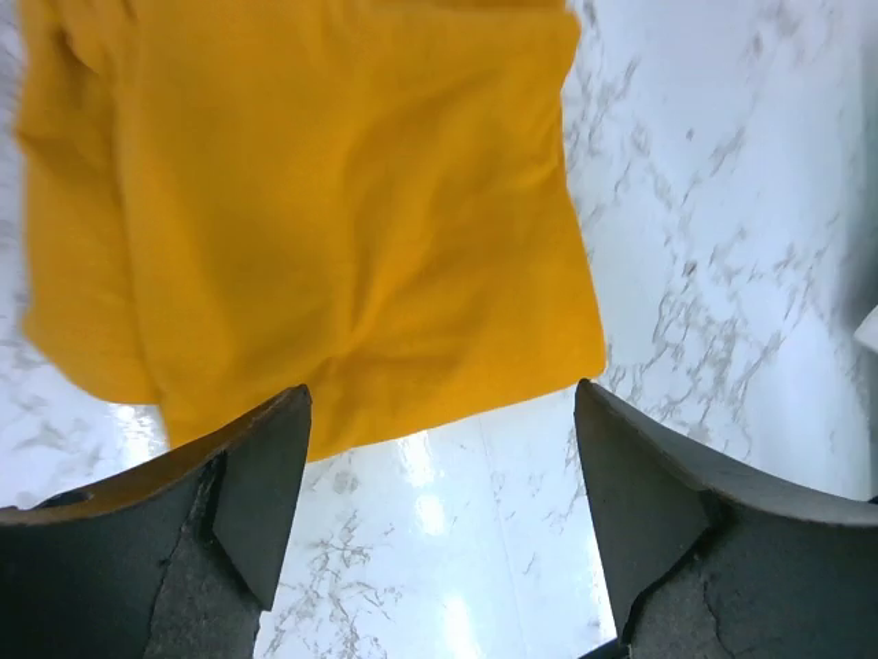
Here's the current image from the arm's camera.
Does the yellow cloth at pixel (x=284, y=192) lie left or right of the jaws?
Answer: left
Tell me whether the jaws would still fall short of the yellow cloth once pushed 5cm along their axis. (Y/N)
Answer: Y
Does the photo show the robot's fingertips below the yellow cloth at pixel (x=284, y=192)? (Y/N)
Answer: Y
